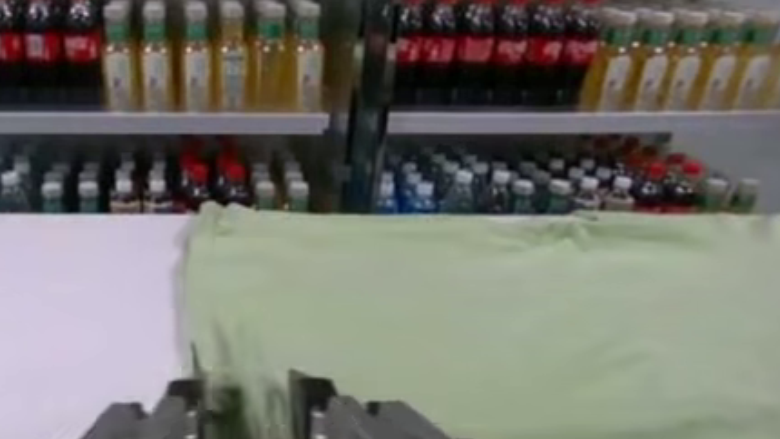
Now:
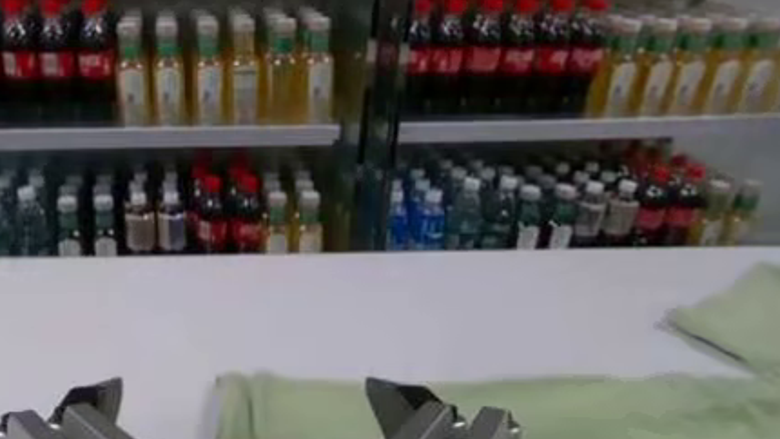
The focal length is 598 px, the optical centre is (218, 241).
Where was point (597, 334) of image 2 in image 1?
[570, 299]
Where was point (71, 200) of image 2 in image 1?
[56, 186]
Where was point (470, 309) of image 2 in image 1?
[439, 272]
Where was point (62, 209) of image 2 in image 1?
[47, 195]
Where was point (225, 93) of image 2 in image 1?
[213, 79]
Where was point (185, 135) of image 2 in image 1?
[173, 121]
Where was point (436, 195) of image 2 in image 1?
[427, 188]
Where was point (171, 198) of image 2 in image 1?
[157, 186]
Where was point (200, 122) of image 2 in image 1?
[187, 108]
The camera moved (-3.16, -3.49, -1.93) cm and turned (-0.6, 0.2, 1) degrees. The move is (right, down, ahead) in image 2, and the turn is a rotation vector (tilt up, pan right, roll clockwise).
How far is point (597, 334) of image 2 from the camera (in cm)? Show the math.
Same point in image 1: (570, 299)
Lens distortion: small
With the camera's turn undone = (570, 299) rotated by (0.6, -0.2, -1) degrees = (568, 286)
Disparity in y = 286 - 334 = -48 px
Pixels from centre = 286 - 241 = 45 px
Depth = (focal length * move down - pixels from centre * move ahead) / disparity = (598 * (-3.49) - 45 * (-1.93)) / (-48) = (-2087.02 - (-86.85)) / (-48) = -2000.17 / (-48) = 41.7 cm
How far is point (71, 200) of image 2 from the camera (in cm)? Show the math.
Same point in image 1: (56, 186)
Lens distortion: small
With the camera's turn undone = (56, 186) rotated by (0.6, -0.2, -1) degrees = (53, 182)
Disparity in x = 53 - 71 = -18 px
Pixels from centre = 53 - 218 = -165 px
Depth = (focal length * move right - pixels from centre * move ahead) / disparity = (598 * (-3.16) - (-165) * (-1.93)) / (-18) = (-1889.68 - 318.45) / (-18) = -2208.13 / (-18) = 122.7 cm
